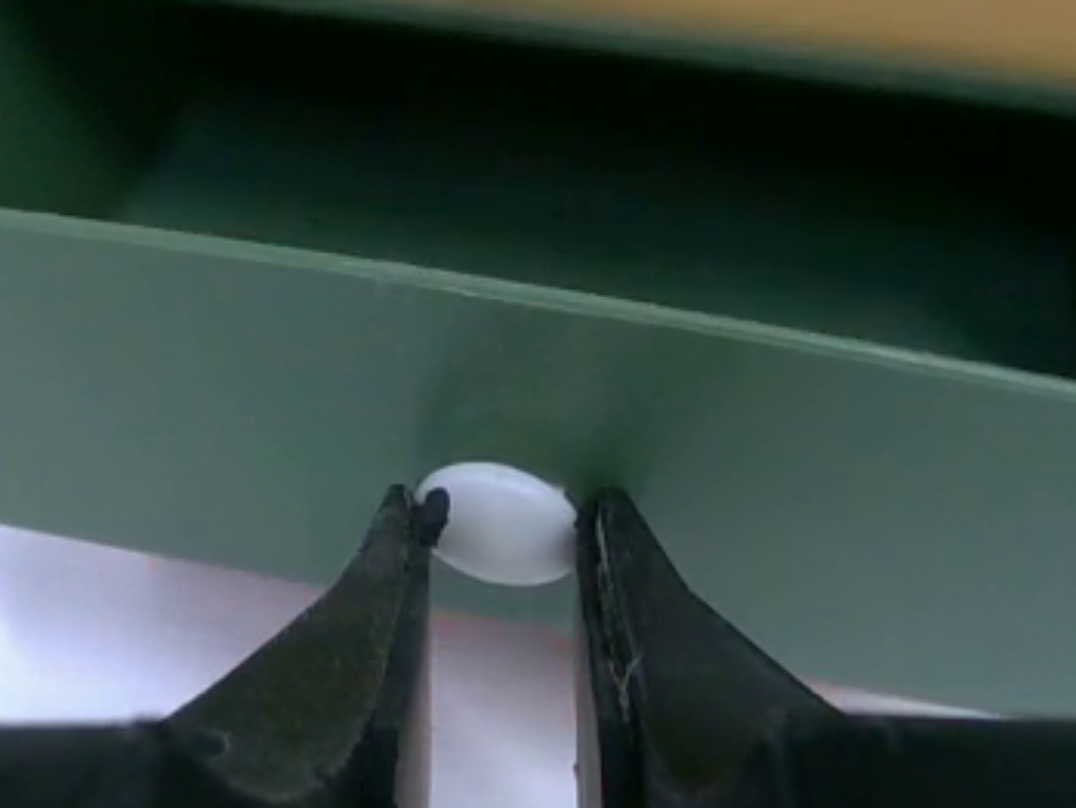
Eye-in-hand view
[request] Determine whether the white knob is wider than 3.3 cm.
[reply] nope
[request] How far into the scene is the green drawer, counting from the camera? A rough figure will do. Reply in plain English.
[reply] Along the camera's viewing axis, the green drawer is 14 cm out.
[request] What's the z-distance of the white knob from the camera? A rough figure will do. Reply in plain English.
[reply] The white knob appears at a camera distance of 14 cm.
[request] distance between the green drawer seen at (288, 356) and the white knob seen at (497, 522)? A rough figure will do. Reply in plain English.
[reply] The straight-line distance between the green drawer and the white knob is 3 cm.
